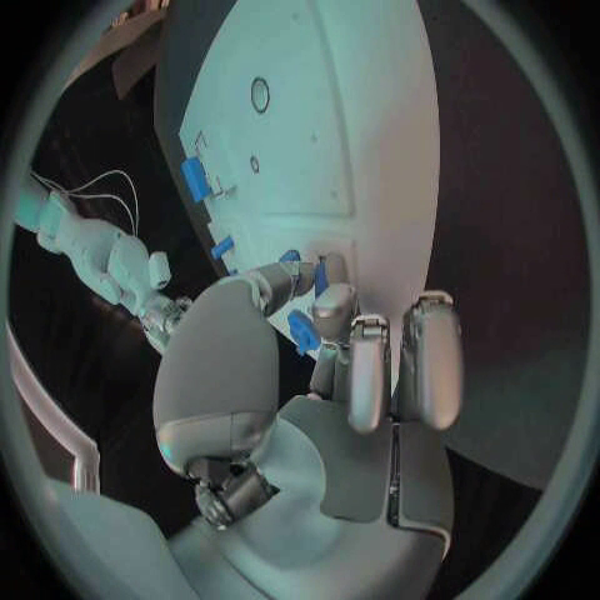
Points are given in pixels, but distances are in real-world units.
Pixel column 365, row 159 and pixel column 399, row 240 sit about 47 mm from each other.
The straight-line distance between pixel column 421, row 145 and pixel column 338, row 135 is 50 mm.
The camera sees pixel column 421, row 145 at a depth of 61 mm.
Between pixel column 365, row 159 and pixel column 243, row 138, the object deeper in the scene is pixel column 243, row 138.
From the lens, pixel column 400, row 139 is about 67 mm away.
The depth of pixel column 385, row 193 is 89 mm.
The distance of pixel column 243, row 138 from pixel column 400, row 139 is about 140 mm.
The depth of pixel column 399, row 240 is 99 mm.
